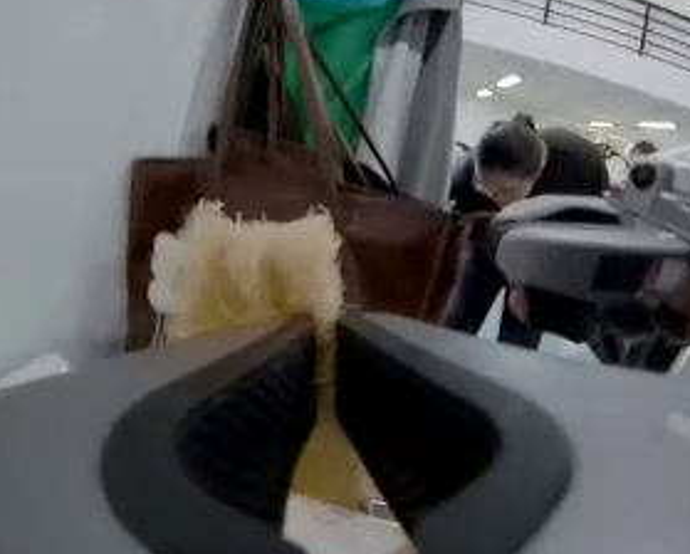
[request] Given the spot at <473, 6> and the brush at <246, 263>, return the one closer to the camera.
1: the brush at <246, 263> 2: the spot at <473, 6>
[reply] 1
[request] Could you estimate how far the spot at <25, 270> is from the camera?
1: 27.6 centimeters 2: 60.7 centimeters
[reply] 1
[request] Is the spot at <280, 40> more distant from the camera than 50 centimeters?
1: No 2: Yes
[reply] 1
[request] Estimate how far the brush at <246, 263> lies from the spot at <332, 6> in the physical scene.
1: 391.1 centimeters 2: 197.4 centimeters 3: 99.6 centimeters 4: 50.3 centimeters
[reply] 4
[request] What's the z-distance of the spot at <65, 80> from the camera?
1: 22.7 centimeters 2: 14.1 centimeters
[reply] 1
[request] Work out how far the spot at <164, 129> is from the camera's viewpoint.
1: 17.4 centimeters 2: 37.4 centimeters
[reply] 2
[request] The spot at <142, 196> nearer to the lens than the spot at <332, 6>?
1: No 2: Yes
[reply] 2
